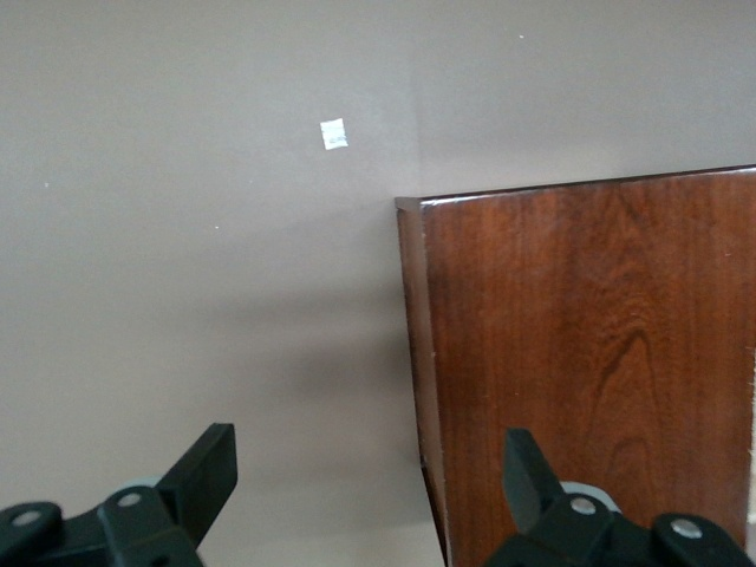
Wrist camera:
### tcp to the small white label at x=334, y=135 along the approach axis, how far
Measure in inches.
14.1

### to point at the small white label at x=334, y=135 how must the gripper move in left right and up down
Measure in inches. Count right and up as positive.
-1.6, +7.9

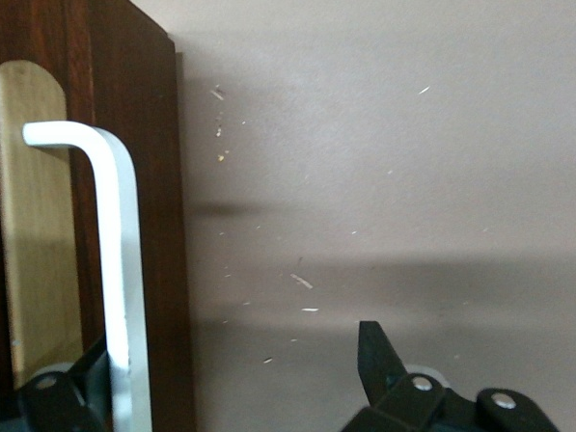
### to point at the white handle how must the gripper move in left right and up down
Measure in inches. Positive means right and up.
-1.7, +3.3

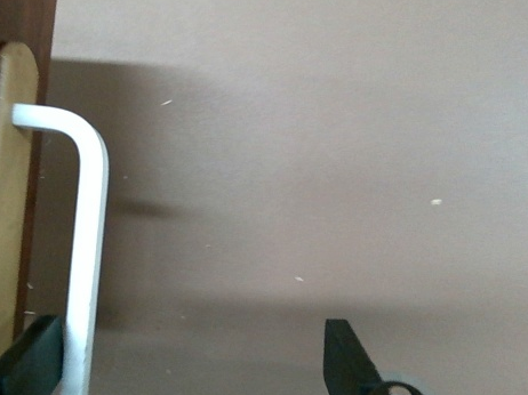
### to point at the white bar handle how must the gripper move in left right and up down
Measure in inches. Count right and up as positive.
-1.8, +3.4

